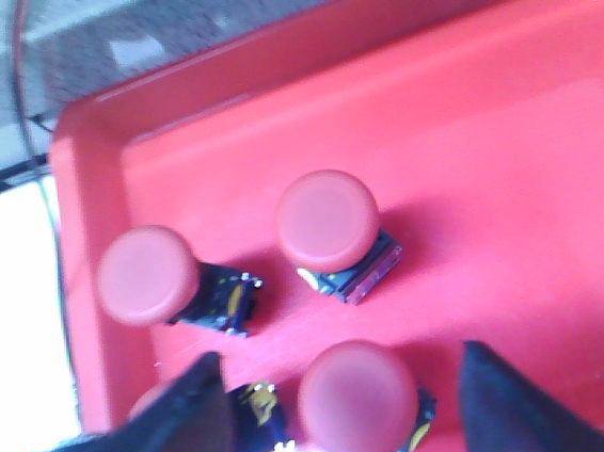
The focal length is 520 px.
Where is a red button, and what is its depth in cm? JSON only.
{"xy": [328, 213], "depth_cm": 18.6}
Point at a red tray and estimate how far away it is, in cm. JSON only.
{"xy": [510, 132], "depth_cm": 26.2}
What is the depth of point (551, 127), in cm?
25.9
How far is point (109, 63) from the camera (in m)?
0.236
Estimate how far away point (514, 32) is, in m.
0.276
